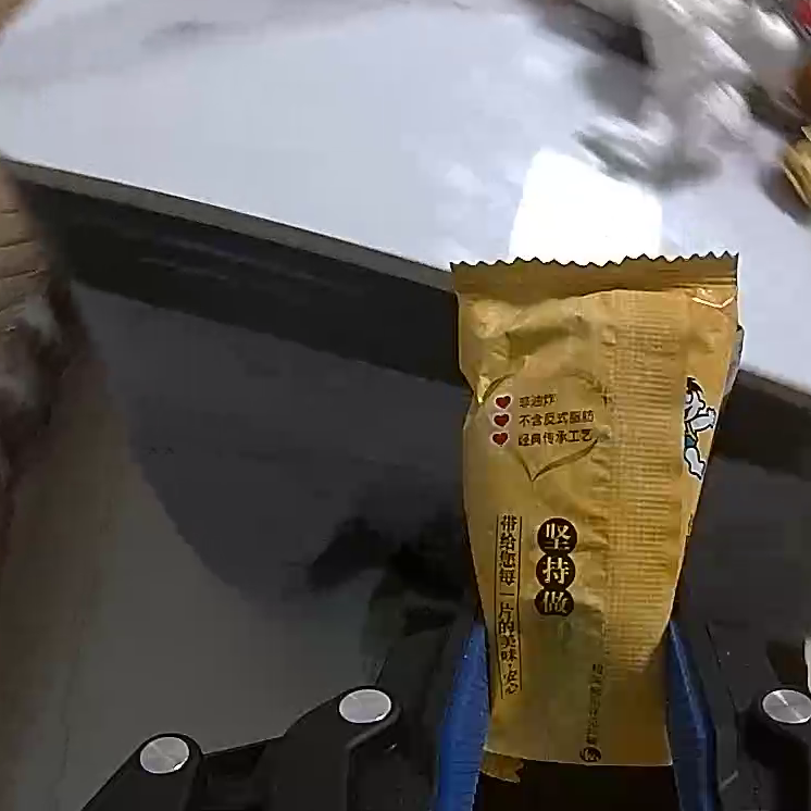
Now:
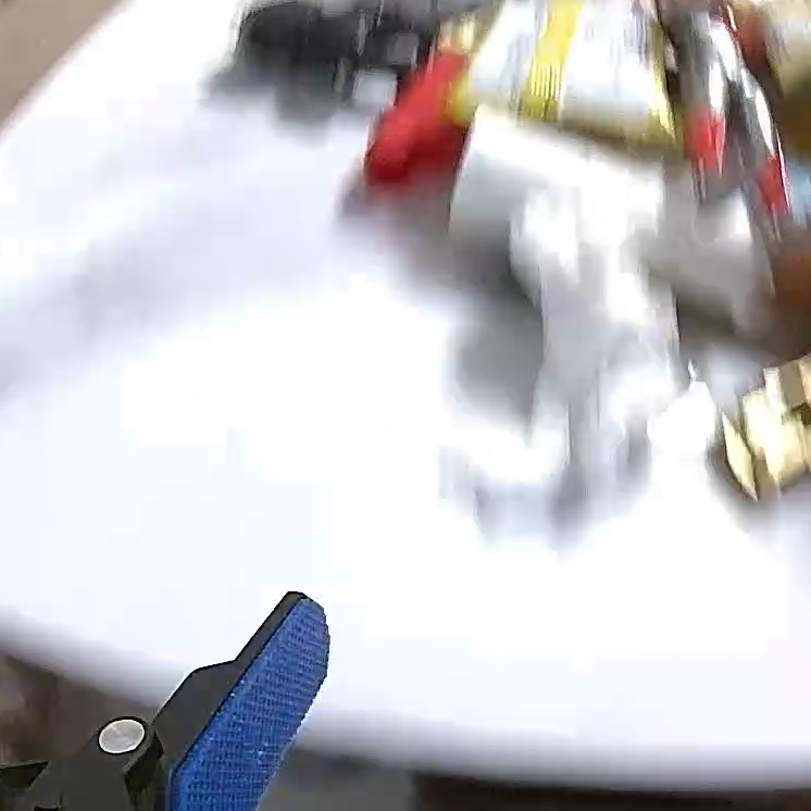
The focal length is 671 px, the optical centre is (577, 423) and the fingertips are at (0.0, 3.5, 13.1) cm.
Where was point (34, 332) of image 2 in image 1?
[224, 11]
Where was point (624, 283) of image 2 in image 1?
[717, 40]
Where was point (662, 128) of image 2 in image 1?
out of view
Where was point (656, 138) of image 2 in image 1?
out of view
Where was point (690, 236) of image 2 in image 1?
[756, 30]
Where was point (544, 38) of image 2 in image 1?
out of view
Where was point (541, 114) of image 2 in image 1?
out of view
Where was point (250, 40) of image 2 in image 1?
out of view
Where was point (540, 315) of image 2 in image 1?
[648, 55]
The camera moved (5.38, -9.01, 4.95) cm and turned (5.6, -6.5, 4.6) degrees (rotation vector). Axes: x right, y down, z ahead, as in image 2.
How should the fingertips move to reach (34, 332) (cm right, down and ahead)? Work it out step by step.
In image 1: (224, 11)
Lens distortion: too large to triangulate
Depth by eye: about 15.6 cm
Right of the camera: about -16.9 cm
Down from the camera: about -2.8 cm
From the fingertips = (right, down, depth) - fingertips = (-16.9, -2.8, 15.6) - (0.0, 3.5, 13.1) = (-16.9, -6.3, 2.5) cm
Between the fingers? no
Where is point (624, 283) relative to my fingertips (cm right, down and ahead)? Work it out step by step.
In image 1: (717, 40)
Lens distortion: too large to triangulate
Depth by eye: about 18.8 cm
Right of the camera = (x - centre x) * depth / focal length = (624 - 577) * 18.8 / 671 = 1.3 cm
Down from the camera = (y - centre y) * depth / focal length = (283 - 423) * 18.8 / 671 = -3.9 cm
From the fingertips = (right, down, depth) - fingertips = (1.3, -3.9, 18.8) - (0.0, 3.5, 13.1) = (1.3, -7.4, 5.7) cm
Between the fingers? no
